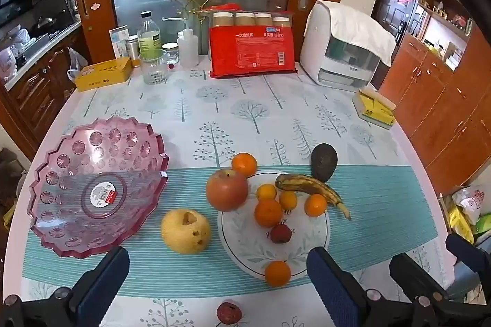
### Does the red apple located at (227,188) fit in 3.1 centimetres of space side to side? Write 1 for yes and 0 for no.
0

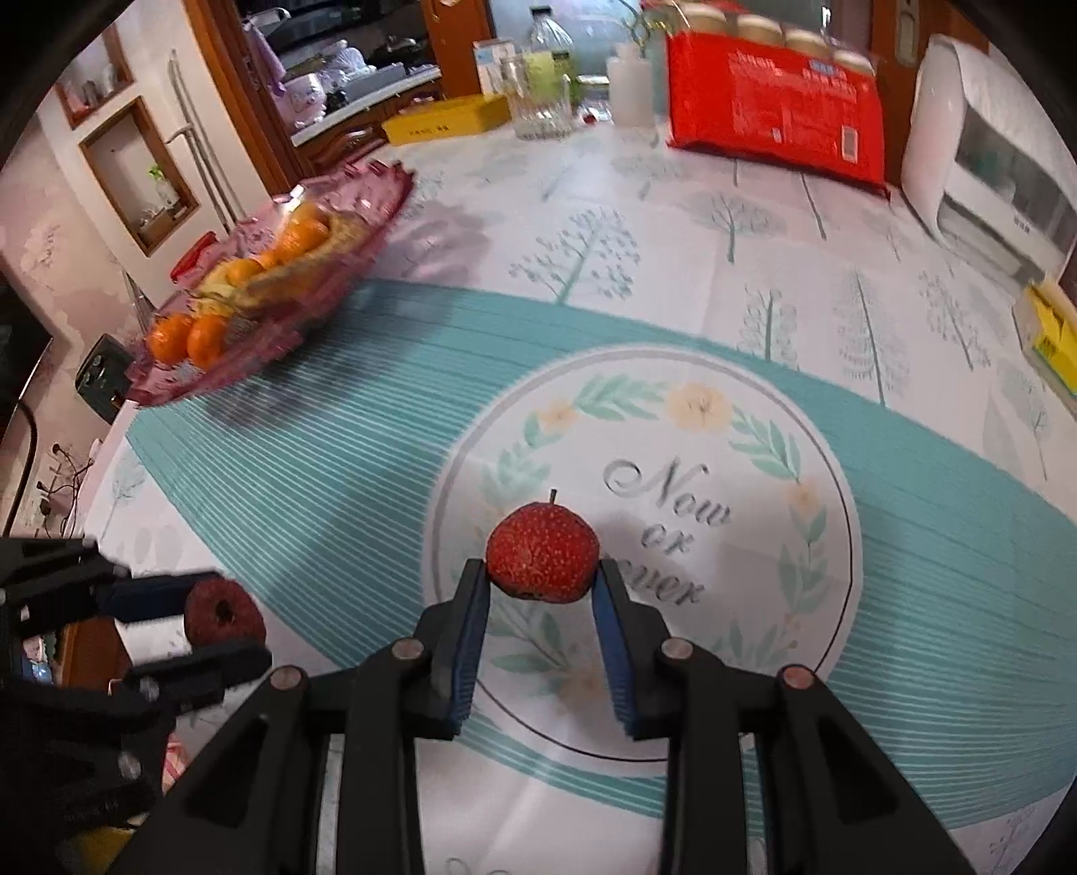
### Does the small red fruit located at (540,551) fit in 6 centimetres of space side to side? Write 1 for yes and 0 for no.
1

